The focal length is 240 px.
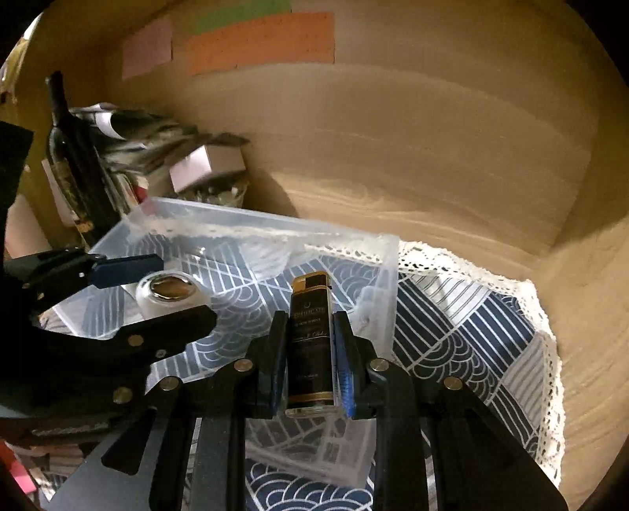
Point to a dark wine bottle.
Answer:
(73,165)

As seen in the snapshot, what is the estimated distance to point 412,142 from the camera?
214mm

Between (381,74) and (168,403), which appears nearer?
(168,403)

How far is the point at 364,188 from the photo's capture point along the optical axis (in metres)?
0.270

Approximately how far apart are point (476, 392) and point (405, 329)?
0.089m

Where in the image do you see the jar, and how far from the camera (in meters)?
(171, 289), 0.123 meters

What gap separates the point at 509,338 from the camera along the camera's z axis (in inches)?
6.61

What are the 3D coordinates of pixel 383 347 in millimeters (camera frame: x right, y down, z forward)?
(37, 42, 110)

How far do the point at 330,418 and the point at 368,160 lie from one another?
25.0 cm

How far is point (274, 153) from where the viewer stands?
11.06 inches

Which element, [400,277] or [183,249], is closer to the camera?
[400,277]

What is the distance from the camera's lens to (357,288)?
9.03 inches

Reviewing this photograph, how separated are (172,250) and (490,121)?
38.3 centimetres

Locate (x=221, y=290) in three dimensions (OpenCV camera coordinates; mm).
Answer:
(-85, 29, 228)

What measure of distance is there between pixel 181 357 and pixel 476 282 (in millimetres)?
289

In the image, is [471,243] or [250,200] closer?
[471,243]

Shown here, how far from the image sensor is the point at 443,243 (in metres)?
0.272

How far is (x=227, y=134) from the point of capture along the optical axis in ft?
0.815

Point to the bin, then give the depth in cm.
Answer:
(387, 275), 15.0 cm

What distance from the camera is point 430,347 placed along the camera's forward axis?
0.597 feet
